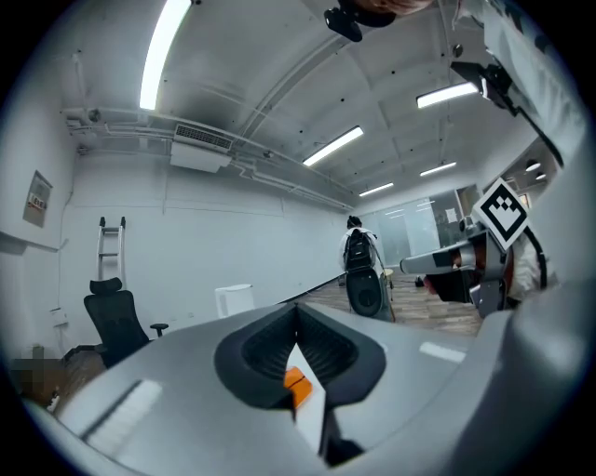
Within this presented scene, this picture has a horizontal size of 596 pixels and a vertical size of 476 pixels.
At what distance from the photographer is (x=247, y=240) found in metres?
2.559

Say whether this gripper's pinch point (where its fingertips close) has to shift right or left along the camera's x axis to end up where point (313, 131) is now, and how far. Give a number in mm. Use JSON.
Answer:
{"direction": "right", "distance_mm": 352}

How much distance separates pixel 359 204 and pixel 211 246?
5099 mm

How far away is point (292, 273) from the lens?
3.177 meters

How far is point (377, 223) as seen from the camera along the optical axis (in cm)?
465.2

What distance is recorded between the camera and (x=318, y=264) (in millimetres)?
3910

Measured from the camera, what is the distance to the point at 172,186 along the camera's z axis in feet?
5.707

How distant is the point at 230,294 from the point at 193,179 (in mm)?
2336

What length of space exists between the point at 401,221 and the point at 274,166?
436.5 cm

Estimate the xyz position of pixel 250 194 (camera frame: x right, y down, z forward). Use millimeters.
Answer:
(-934, -862, 2760)

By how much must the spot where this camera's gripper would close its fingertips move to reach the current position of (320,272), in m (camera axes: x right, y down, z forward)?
(0.718, 0.992, 3.794)

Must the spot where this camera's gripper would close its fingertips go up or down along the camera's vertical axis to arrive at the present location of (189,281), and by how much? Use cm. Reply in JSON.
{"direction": "down", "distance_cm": 61.5}

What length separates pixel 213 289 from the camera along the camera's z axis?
197.3 centimetres

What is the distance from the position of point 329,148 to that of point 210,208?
2190 millimetres

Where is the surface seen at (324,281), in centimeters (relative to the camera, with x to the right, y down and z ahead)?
(85.3, 131.8, 395.9)

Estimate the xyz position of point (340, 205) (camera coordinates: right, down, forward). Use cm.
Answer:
(160.8, -109.6, 483.5)

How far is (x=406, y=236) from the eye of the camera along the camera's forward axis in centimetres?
396.6

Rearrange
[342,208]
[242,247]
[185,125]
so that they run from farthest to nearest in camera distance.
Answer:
[342,208]
[242,247]
[185,125]

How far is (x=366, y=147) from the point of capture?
2977 mm

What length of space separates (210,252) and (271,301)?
1504 millimetres

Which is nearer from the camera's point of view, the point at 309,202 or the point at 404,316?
the point at 404,316

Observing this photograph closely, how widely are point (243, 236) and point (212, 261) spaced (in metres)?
0.715

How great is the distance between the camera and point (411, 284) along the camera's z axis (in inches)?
91.76

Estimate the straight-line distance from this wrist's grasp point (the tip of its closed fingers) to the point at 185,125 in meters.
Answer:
2.290

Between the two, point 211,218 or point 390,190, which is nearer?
point 211,218

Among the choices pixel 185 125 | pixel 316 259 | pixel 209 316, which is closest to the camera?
pixel 185 125
